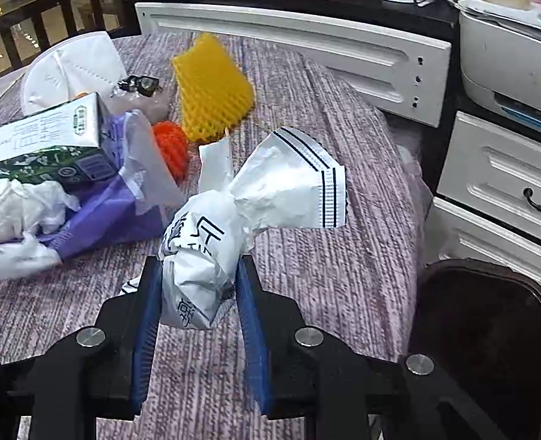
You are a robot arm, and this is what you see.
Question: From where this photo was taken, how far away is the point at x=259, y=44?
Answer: approx. 0.490 m

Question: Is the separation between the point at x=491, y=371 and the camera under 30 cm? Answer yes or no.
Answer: no

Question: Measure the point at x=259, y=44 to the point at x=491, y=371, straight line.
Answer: approx. 0.596 m

